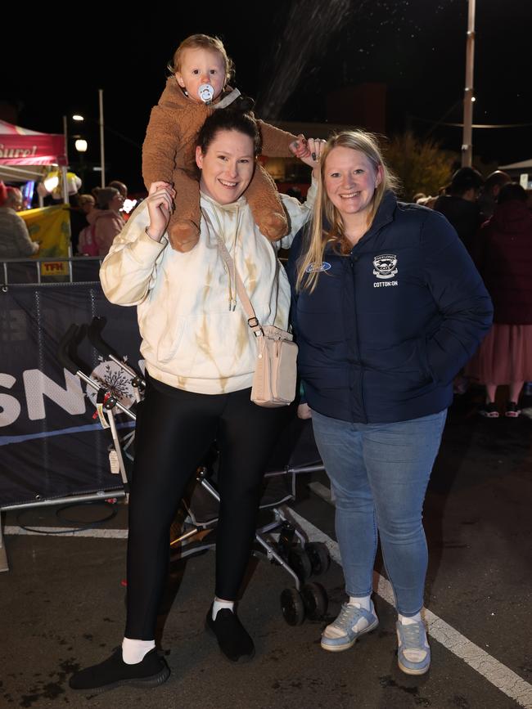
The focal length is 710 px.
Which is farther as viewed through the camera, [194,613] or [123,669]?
[194,613]

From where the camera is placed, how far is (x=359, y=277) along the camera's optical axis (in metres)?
2.82

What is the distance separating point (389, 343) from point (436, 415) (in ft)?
1.27

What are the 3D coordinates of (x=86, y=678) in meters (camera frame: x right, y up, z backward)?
(-0.75, -1.36, -2.96)

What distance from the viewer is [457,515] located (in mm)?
4848

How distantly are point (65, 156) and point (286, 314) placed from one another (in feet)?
30.2

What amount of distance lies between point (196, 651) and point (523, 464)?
3.61m

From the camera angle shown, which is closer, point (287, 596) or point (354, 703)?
point (354, 703)

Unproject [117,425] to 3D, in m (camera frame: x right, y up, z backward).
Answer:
(-0.99, -0.48, -4.73)

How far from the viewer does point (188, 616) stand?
358 centimetres

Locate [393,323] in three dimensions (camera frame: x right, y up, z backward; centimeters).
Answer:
(51, 12, -282)

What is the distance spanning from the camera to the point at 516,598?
12.2 feet

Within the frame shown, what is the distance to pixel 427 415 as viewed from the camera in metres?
2.90

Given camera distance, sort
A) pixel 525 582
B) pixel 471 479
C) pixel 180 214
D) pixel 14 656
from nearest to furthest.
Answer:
pixel 180 214, pixel 14 656, pixel 525 582, pixel 471 479

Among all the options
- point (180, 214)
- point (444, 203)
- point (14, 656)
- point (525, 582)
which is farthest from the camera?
point (444, 203)

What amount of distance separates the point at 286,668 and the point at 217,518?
90 cm

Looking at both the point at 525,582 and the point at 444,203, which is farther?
the point at 444,203

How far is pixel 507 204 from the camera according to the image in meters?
7.11

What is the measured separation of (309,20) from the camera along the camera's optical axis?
1644cm

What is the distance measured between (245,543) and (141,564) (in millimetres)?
497

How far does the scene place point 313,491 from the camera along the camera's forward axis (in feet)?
17.3

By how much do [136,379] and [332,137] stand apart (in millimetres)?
1754

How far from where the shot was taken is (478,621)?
3500mm
